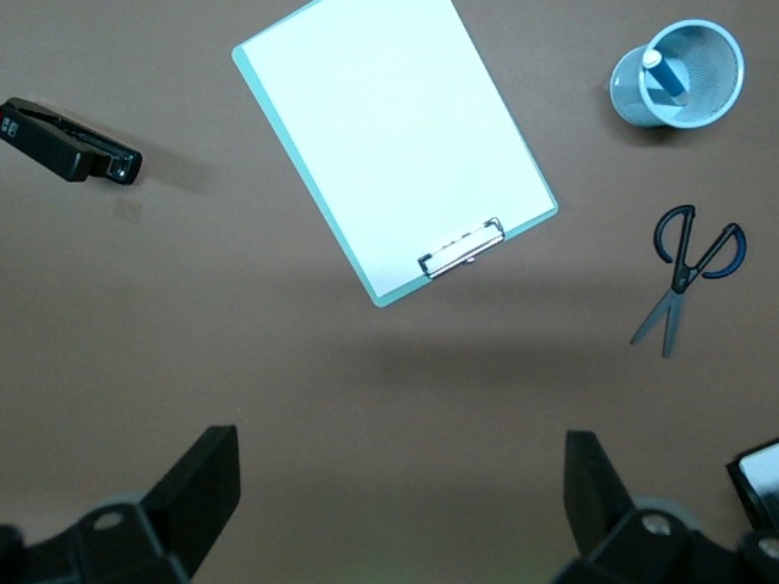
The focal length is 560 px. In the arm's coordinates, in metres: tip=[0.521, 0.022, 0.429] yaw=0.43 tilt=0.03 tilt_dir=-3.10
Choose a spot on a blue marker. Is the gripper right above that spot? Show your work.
Blue marker: pixel (669, 79)
Where the gripper would land: (440, 255)
Gap right in the image ≈ 0.208 m
Gap up in the image ≈ 0.165 m
Image right, in the arm's axes = (cos(yaw), sin(yaw)) = (cos(0.43), sin(0.43)) = (0.909, 0.417)
Image up, in the arm's axes = (-sin(yaw), cos(yaw)) = (-0.417, 0.909)
Move = gap right × image right + gap up × image up = 0.208 × (0.909, 0.417) + 0.165 × (-0.417, 0.909) = (0.120, 0.237) m
Target = tip + move = (0.521, 0.022) + (0.120, 0.237) = (0.641, 0.259) m
Distance to move = √(0.120² + 0.237²) = 0.266 m
Lined up (within 0.02 m)? 0.266 ≥ 0.02, so no
